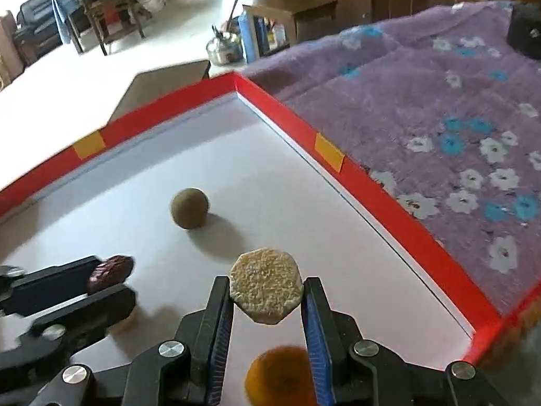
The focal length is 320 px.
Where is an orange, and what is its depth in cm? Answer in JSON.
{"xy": [279, 385], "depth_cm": 10.5}
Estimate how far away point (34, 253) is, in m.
0.190
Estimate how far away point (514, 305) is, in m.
0.128
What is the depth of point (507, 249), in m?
0.149
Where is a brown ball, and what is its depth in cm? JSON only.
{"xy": [190, 205], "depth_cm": 17.4}
